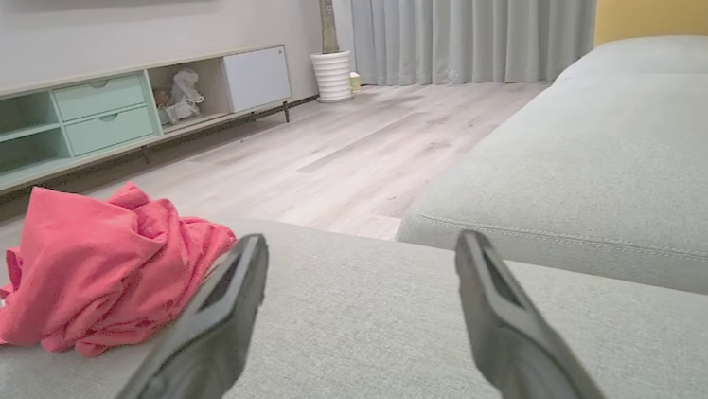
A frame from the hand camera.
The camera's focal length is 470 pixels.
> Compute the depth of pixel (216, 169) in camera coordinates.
Approximately 2.22 metres.
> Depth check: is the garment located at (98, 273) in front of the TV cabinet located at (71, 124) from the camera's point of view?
Yes.
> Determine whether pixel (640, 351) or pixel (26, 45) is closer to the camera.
Pixel (640, 351), it seems.
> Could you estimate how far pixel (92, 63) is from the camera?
Approximately 2.34 metres.
